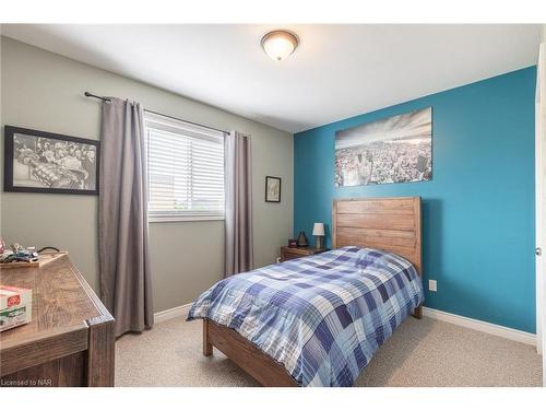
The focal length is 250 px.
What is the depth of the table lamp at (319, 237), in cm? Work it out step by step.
Edge pixels: (318, 222), (318, 250)
Actual size ≈ 38.9 cm
Apparent size = 250 - 222 = 28 px
Distance = focal length · actual size / apparent size = 250 · 38.9 / 28 = 347.3 cm
